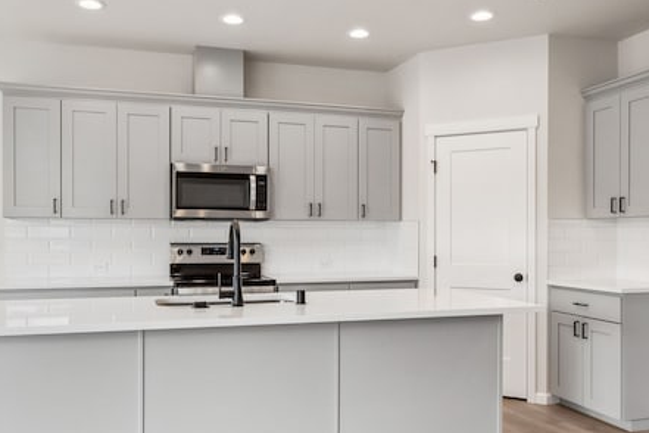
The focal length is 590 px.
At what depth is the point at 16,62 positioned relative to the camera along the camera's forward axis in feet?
15.0

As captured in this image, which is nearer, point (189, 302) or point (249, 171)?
point (189, 302)

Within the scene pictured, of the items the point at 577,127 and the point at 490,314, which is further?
the point at 577,127

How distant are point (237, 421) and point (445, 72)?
331 cm

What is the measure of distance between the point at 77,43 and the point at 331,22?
203 centimetres

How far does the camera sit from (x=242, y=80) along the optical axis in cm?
474

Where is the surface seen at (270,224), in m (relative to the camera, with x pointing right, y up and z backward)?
(-0.47, -0.07, -5.08)

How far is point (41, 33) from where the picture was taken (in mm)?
4392

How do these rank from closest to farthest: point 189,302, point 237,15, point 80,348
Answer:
point 80,348 < point 189,302 < point 237,15

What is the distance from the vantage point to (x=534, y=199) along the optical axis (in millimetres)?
4377

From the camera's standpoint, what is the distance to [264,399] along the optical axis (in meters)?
2.58

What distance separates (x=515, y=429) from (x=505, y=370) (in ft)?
2.61

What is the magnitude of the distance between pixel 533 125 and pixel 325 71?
193 cm

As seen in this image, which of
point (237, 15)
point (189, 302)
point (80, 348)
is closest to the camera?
point (80, 348)

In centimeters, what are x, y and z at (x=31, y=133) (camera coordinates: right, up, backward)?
(-213, 60, -427)

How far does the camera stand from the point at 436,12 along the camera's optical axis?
4001 mm

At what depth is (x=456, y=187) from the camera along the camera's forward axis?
468 centimetres

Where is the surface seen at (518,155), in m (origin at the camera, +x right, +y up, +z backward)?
(1.47, 0.46, -4.46)

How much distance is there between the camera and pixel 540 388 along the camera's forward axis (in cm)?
431

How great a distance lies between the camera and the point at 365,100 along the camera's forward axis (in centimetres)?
545

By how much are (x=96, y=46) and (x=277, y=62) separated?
1478 millimetres

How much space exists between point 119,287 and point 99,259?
2.09 ft
